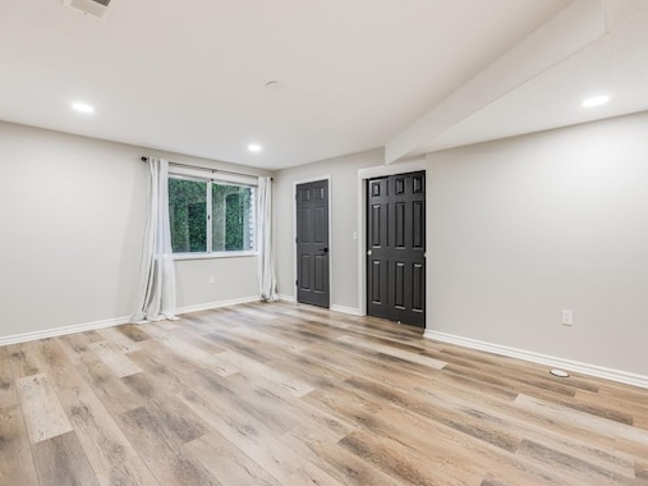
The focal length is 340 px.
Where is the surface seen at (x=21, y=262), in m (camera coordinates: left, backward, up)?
(3.29, -3.63, -0.21)

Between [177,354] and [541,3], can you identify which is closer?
[541,3]

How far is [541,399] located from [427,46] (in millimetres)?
2527

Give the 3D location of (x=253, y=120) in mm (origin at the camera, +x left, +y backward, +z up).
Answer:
(733, -3467, 1265)

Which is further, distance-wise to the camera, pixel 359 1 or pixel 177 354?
pixel 177 354

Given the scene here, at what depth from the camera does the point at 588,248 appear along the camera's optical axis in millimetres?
2846

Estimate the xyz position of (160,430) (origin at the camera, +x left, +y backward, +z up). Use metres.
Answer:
(0.99, -2.05, -1.13)

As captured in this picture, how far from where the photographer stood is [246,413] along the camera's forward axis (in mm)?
2245

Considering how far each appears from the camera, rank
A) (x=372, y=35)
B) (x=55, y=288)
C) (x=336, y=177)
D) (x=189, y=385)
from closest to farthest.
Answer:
(x=372, y=35) < (x=189, y=385) < (x=55, y=288) < (x=336, y=177)

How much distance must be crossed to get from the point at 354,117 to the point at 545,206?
195cm

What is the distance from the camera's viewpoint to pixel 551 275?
3043 mm

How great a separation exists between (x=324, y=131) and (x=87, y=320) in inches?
143

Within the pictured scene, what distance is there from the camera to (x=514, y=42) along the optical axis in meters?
2.03

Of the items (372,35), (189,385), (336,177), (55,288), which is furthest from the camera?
(336,177)

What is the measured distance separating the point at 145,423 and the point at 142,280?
2760 millimetres

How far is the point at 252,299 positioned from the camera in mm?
5890

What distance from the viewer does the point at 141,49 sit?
2124 mm

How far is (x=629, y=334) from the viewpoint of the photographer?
106 inches

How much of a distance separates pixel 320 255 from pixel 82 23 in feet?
13.3

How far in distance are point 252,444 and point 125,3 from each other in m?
2.45

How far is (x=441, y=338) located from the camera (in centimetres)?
375

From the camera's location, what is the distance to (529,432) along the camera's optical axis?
2038 mm
